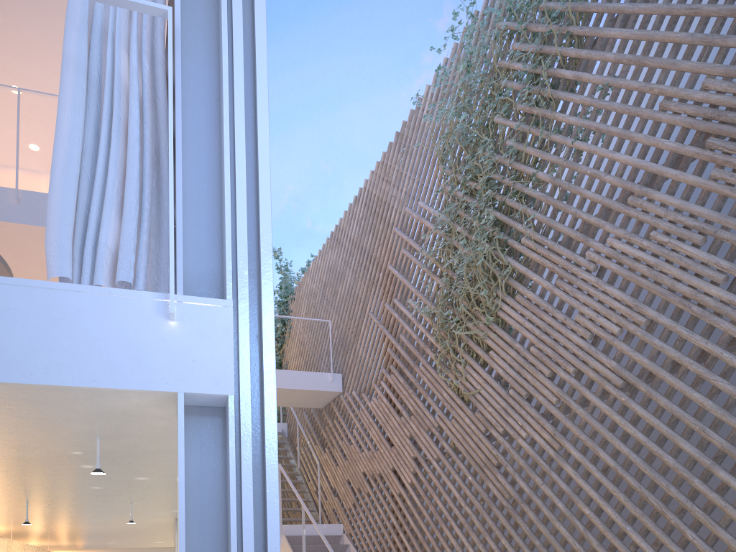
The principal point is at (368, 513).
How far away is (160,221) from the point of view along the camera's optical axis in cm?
112

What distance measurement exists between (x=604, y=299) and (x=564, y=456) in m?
0.69

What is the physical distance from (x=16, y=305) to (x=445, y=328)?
285 centimetres

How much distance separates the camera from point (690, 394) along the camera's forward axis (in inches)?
82.3

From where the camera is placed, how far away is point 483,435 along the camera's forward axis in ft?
10.6

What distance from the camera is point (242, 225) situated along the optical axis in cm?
101

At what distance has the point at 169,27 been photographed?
3.24ft

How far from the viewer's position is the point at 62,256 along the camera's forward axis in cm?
100

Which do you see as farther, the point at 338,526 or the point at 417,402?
the point at 338,526

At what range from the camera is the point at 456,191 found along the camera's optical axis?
137 inches

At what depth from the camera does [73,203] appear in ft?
3.37

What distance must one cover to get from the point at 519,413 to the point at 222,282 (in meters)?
2.17

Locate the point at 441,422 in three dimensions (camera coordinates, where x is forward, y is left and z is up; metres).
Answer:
(3.62, -0.45, 0.56)

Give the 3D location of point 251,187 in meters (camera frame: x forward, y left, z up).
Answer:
(1.05, 0.21, 0.58)

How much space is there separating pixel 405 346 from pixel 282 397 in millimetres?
1516

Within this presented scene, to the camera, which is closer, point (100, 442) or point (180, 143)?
point (180, 143)

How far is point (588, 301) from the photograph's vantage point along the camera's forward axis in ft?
8.30

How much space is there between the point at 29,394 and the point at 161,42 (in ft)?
2.51

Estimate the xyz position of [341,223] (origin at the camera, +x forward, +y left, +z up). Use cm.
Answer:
(529, 23, 260)

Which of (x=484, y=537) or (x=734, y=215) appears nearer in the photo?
(x=734, y=215)

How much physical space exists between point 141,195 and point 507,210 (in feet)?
8.47

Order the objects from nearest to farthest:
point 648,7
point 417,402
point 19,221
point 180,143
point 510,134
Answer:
1. point 180,143
2. point 648,7
3. point 19,221
4. point 510,134
5. point 417,402

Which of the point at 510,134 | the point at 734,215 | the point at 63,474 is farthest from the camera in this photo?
the point at 510,134
